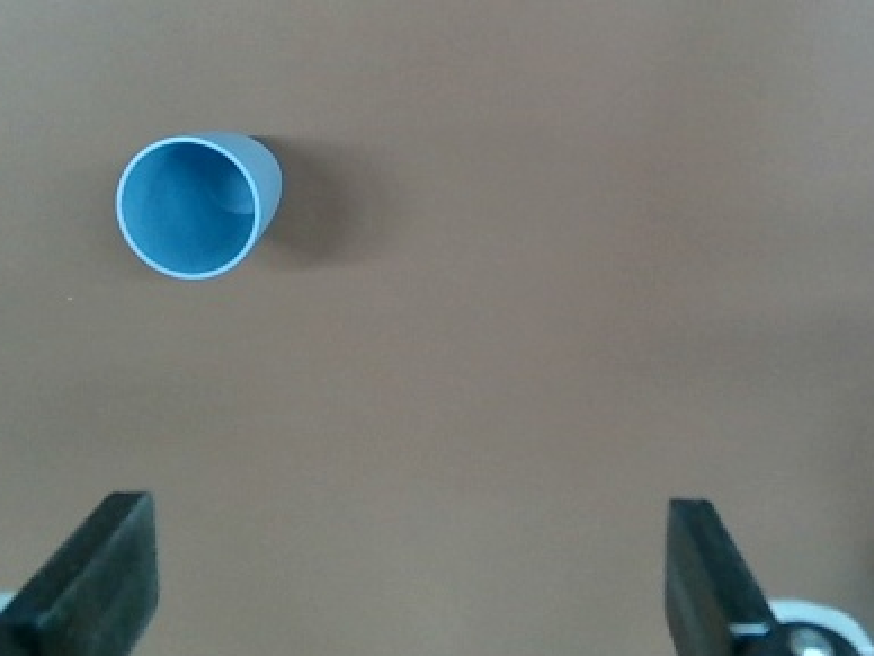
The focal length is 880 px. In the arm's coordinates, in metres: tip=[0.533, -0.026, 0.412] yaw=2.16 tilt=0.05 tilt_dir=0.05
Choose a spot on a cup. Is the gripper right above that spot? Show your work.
Cup: pixel (197, 197)
Spot straight below the gripper: (469, 193)
Gap right in the image ≈ -0.176 m
Gap up in the image ≈ 0.002 m
Image right, in the arm's axes = (cos(yaw), sin(yaw)) = (cos(2.16), sin(2.16)) = (-0.556, 0.831)
Image up, in the arm's axes = (-sin(yaw), cos(yaw)) = (-0.831, -0.556)
Move = gap right × image right + gap up × image up = -0.176 × (-0.556, 0.831) + 0.002 × (-0.831, -0.556) = (0.096, -0.147) m
New position = tip + move = (0.533, -0.026) + (0.096, -0.147) = (0.629, -0.173) m
Length of the move = √(0.096² + (-0.147)²) = 0.176 m
Lined up (within 0.02 m)? 0.176 ≥ 0.02, so no
